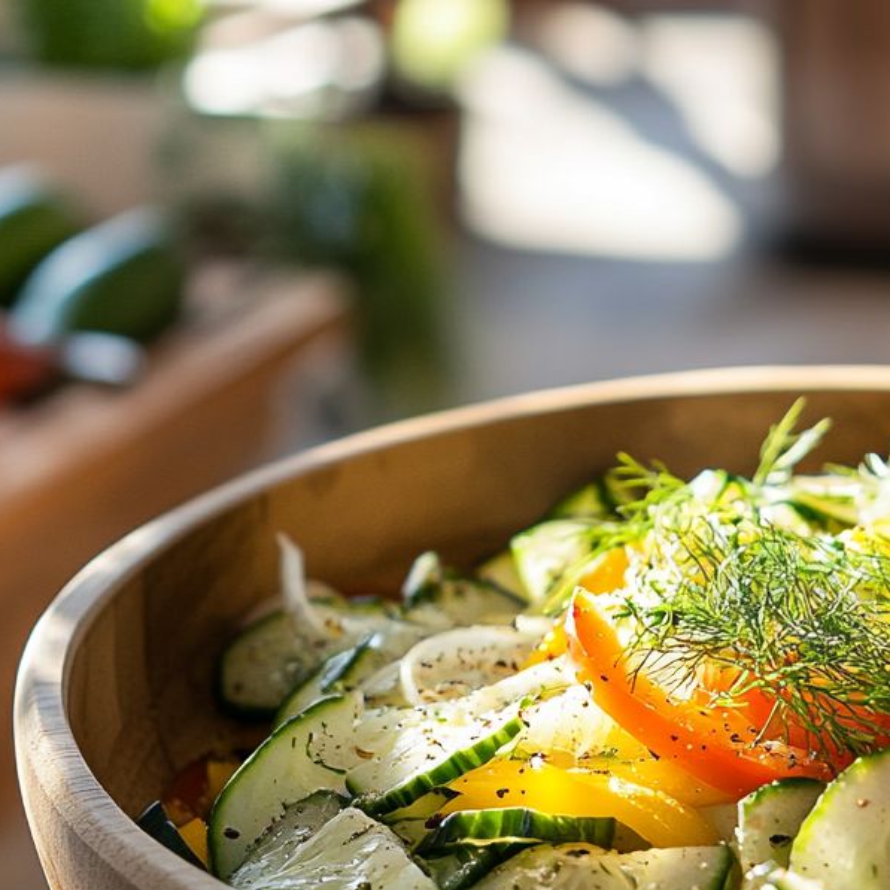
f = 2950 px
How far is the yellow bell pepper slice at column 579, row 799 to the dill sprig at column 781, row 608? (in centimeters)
5.5 cm

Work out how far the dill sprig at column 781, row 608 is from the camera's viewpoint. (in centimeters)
51.6 cm

